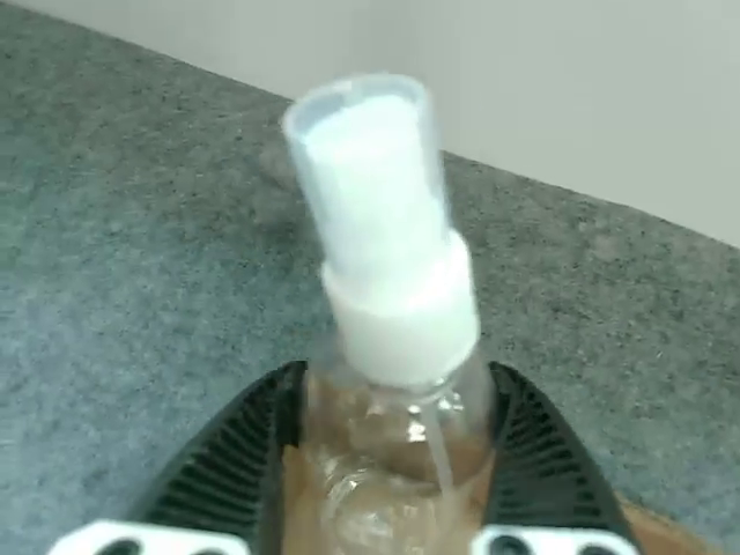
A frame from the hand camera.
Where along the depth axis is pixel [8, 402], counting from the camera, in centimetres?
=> Maybe 18.6 centimetres.
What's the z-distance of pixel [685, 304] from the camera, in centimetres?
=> Estimated at 21.7 centimetres.
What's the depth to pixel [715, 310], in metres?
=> 0.216 metres, roughly.
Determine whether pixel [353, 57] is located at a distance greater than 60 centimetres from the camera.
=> Nope.
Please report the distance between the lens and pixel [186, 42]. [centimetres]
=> Looks like 28.8 centimetres.
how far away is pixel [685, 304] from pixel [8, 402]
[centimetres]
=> Around 26.3 centimetres, point to point.
